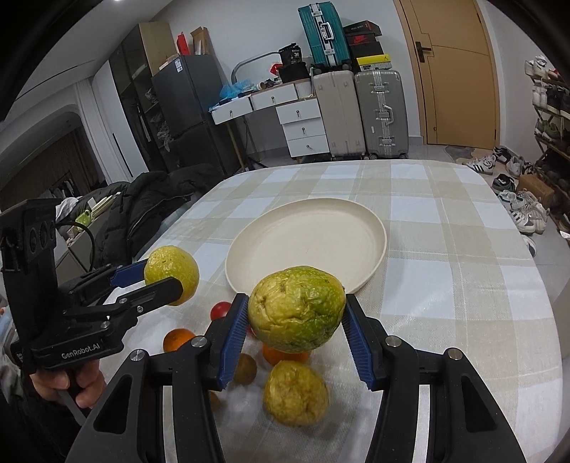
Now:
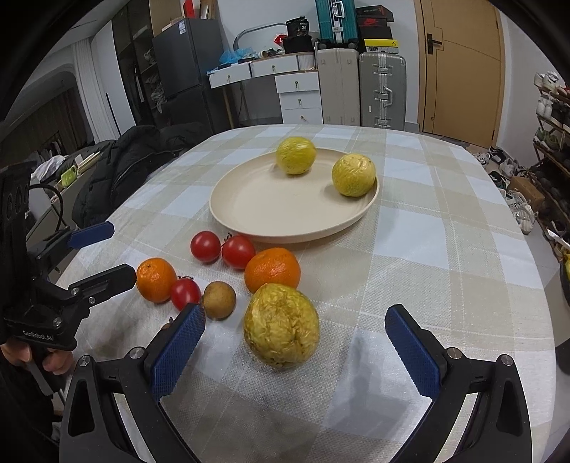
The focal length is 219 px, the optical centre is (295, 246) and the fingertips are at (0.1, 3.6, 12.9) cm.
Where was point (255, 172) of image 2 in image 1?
[265, 229]
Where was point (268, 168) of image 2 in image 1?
[278, 224]
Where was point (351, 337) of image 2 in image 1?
[359, 397]
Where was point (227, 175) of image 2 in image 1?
[240, 235]
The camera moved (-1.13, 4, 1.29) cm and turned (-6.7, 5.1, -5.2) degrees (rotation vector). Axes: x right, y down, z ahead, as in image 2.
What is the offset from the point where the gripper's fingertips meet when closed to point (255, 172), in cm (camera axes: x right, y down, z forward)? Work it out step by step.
Match in image 1: (265, 229)
Lens distortion: too large to triangulate
Depth by eye ~ 30.6 cm
Right of the camera ~ -5.9 cm
Down from the camera ~ -11.0 cm
Offset = (right, down, depth) - fingertips = (-5.9, -11.0, 30.6) - (0.1, 3.6, 12.9) = (-6.0, -14.6, 17.7) cm
Would the fingertips close on that exact spot? no
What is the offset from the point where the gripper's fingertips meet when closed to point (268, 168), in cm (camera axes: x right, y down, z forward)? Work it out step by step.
Match in image 1: (278, 224)
Lens distortion: too large to triangulate
Depth by eye ~ 31.5 cm
Right of the camera ~ -4.0 cm
Down from the camera ~ -11.9 cm
Offset = (right, down, depth) - fingertips = (-4.0, -11.9, 31.5) - (0.1, 3.6, 12.9) = (-4.1, -15.5, 18.6) cm
Would the fingertips close on that exact spot? no
